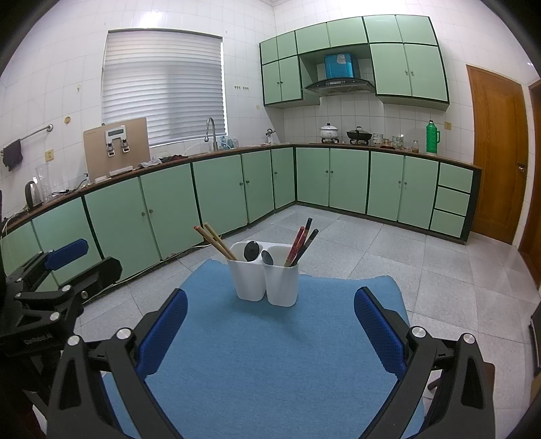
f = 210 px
Query: What's the 3D distance the blue mat at column 271, row 355 to the grey tiled floor at column 423, row 270?
[A] 1.4 m
[B] 11.9 m
[C] 5.9 m
[D] 2.9 m
Result: [A]
Query: What's the range from the camera to the white two-compartment holder at column 267, row 282?
[A] 0.9 m
[B] 0.4 m
[C] 1.9 m
Result: [B]
Query: Along the viewing direction, how far away is the blue mat at column 271, row 355? No need to be exact.
Result: 0.3 m
Query: need distance the black spoon at column 252, row 251 to the surface at column 324, row 133
[A] 1.2 m
[B] 2.2 m
[C] 0.6 m
Result: [B]
Query: distance from camera to the black spoon at column 252, row 251?
[A] 0.6 m
[B] 0.5 m
Result: [B]
Query: How far would I have to move to get from the white two-compartment holder at column 267, row 282 to the surface at column 439, row 233 in a straight line?
[A] 2.0 m
[B] 1.1 m
Result: [A]
Query: how far away is the grey tiled floor at column 423, row 270 from the camera in this shot
[A] 0.7 m
[B] 1.2 m
[C] 0.4 m
[D] 0.2 m
Result: [B]
Query: From the camera's point of view, is the surface at column 378, row 294 or the surface at column 163, row 73 farther away?
[A] the surface at column 163, row 73
[B] the surface at column 378, row 294
Result: [A]
